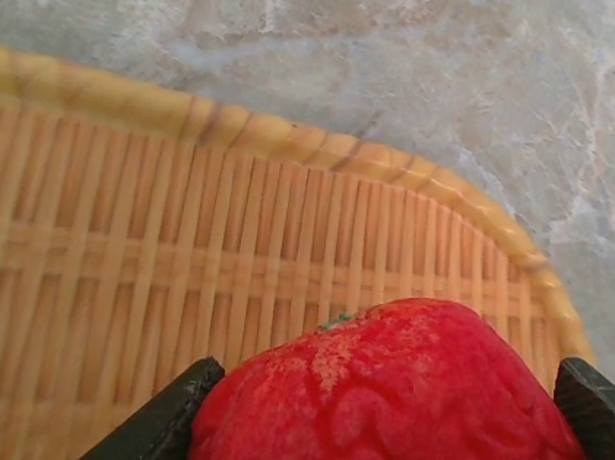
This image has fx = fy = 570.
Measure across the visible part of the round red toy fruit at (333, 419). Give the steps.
True size ≈ 4.5 cm
Endpoints: (193, 419), (566, 419)
Size in pixels = 566 - 193 = 373 px
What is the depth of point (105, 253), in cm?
10.9
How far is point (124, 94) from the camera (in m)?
0.12
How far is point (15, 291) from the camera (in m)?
0.10
